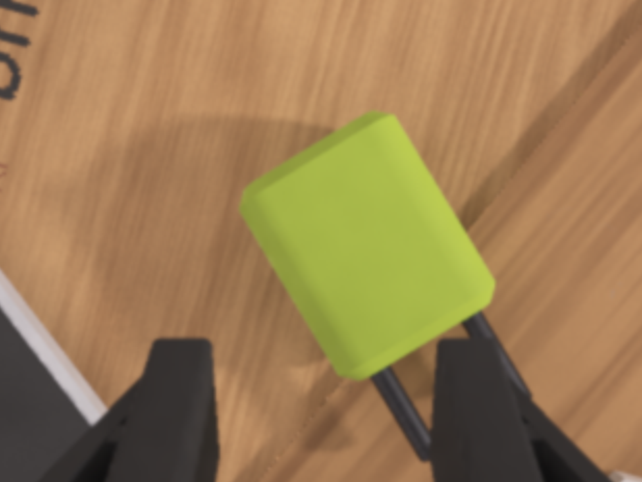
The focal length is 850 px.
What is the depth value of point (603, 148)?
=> 6.3 inches
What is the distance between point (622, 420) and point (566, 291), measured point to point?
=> 1.0 inches
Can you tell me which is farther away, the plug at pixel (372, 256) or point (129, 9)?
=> Point (129, 9)
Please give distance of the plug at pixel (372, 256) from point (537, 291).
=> 1.4 inches
